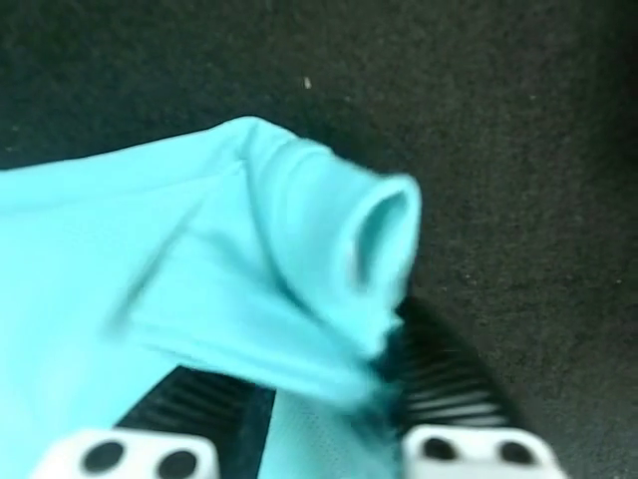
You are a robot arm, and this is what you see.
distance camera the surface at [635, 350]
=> 12.8 centimetres, roughly.
